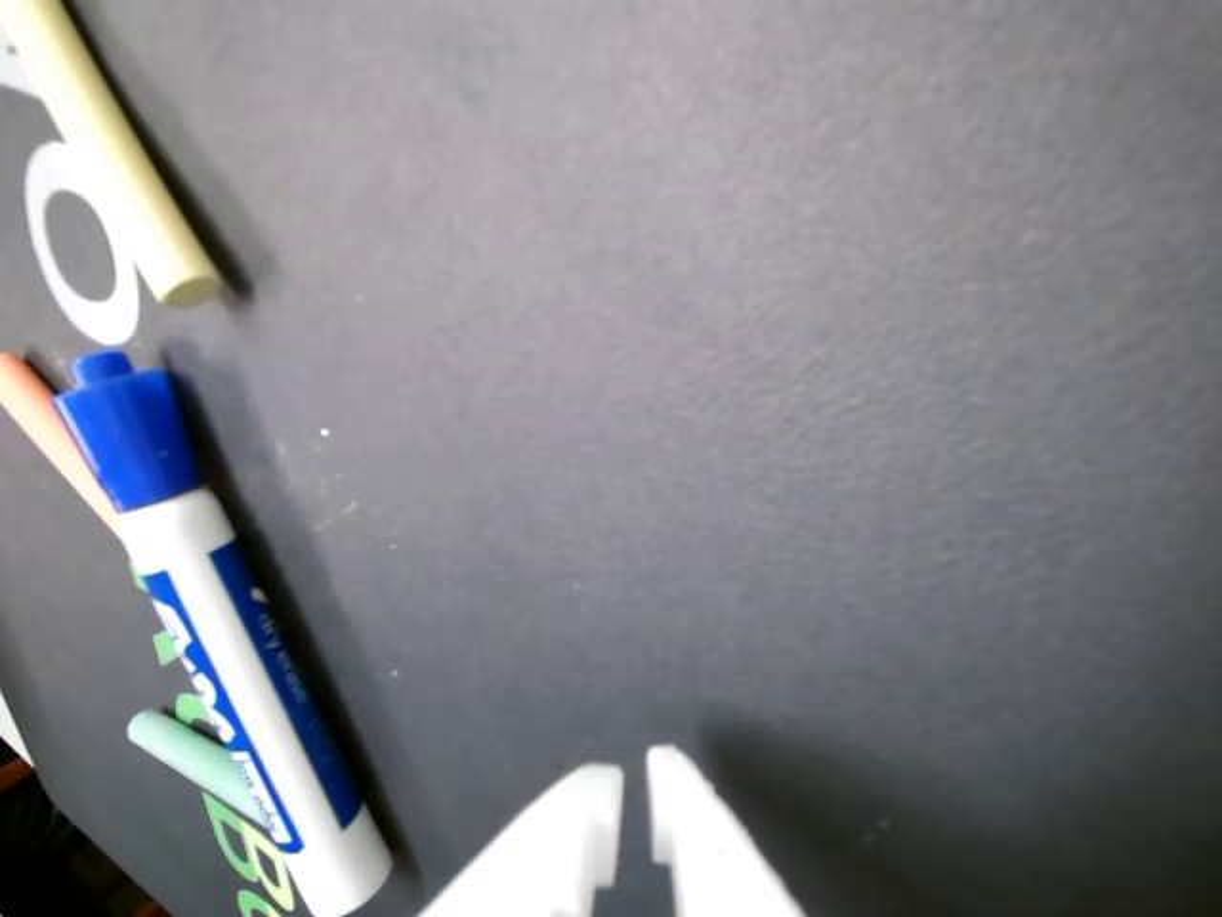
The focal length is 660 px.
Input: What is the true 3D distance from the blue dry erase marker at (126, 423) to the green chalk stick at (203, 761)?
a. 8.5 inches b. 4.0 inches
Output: b. 4.0 inches
